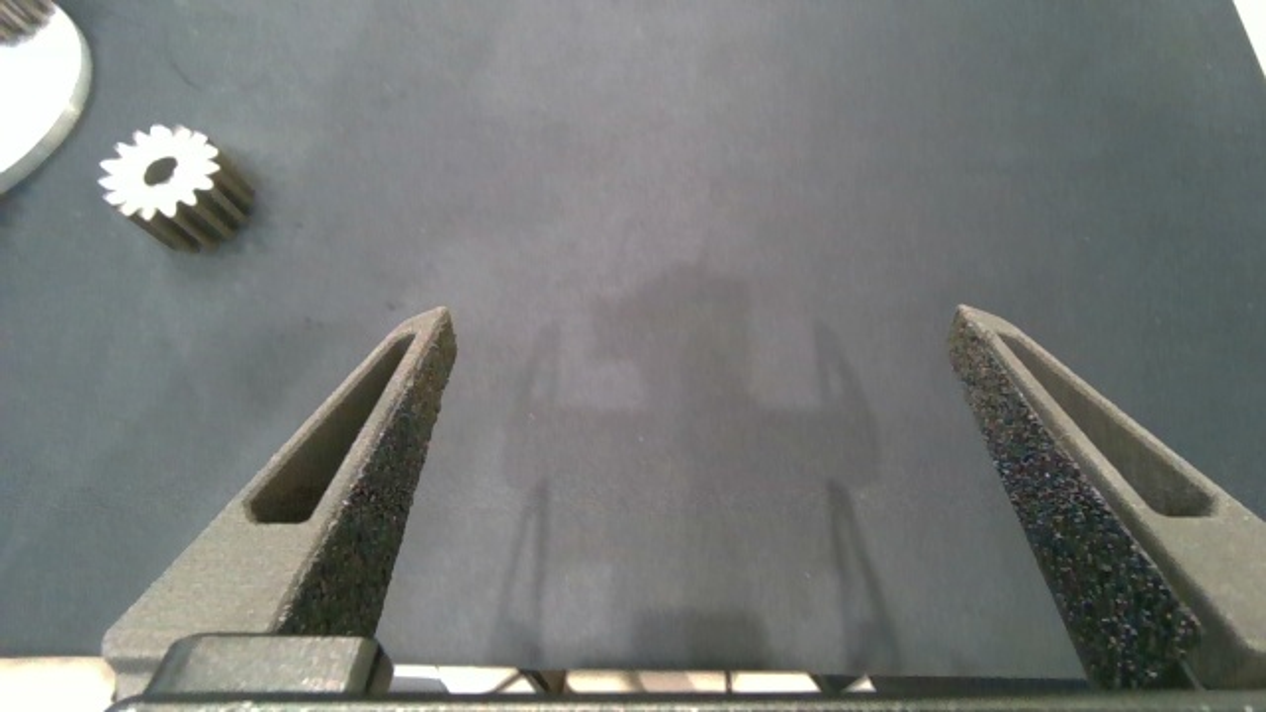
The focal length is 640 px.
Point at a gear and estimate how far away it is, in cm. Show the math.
Location: (173, 184)
Edges: (143, 228), (213, 144)
Span in the image = sqrt((213 - 143)**2 + (228 - 144)**2) = 109 px
Physical span ~ 4.1 cm
Depth = focal length * physical span / span in the image = 640 * 4.1 / 109 = 24.1 cm
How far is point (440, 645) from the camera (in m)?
0.206
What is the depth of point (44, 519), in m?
0.223
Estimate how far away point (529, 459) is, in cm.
22.8
